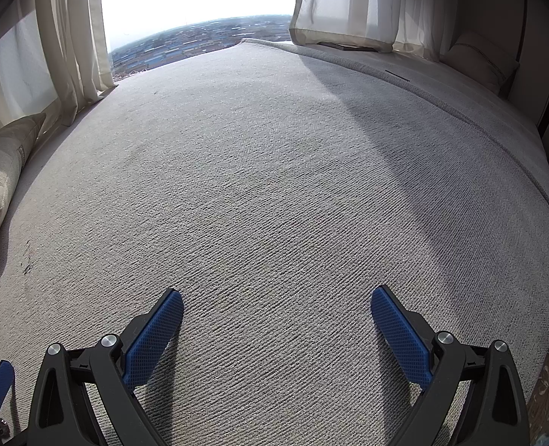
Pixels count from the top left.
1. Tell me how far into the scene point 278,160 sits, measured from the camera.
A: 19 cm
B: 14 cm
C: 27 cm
A: 19 cm
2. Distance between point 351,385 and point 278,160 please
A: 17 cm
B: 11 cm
A: 17 cm
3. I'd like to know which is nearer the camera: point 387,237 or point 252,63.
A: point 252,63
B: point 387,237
B: point 387,237
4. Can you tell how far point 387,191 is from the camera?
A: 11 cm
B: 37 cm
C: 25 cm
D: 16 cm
D: 16 cm
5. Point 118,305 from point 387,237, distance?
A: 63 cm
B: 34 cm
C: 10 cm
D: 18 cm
D: 18 cm
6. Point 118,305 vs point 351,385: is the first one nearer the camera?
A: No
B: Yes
A: No
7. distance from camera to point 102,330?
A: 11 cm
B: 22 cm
A: 11 cm
